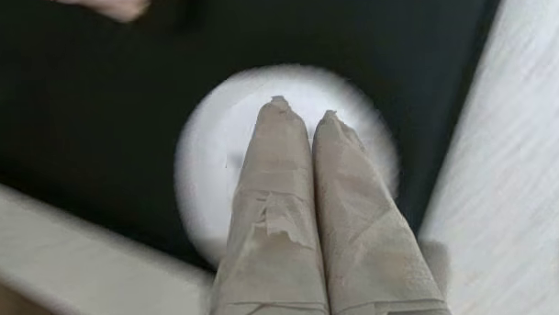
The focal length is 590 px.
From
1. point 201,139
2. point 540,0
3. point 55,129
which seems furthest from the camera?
point 55,129

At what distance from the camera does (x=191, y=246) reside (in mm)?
326

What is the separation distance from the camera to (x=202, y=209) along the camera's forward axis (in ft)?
0.992

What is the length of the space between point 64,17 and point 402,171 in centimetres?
20.7

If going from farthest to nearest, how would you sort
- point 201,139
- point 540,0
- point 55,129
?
point 55,129
point 201,139
point 540,0

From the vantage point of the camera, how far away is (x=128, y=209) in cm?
34.1

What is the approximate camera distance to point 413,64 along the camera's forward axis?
26.1cm

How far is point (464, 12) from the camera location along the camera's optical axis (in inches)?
9.78

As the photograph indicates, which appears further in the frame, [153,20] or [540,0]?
[153,20]

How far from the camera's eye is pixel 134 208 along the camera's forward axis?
0.339 meters

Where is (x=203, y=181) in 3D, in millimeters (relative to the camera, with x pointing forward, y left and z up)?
(300, 39, -12)

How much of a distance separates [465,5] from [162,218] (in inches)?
7.58

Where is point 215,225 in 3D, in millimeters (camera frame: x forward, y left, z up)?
(303, 33, -35)

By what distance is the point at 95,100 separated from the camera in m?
0.336

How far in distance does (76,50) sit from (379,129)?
0.179m

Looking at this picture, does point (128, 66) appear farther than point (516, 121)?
Yes

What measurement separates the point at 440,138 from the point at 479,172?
0.022 m

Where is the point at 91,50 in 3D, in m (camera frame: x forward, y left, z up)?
(0.330, 0.106, 0.060)

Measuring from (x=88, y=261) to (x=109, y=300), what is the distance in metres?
0.028

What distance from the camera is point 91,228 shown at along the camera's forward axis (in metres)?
0.355

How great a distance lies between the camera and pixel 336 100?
0.275 metres

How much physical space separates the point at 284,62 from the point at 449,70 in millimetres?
77
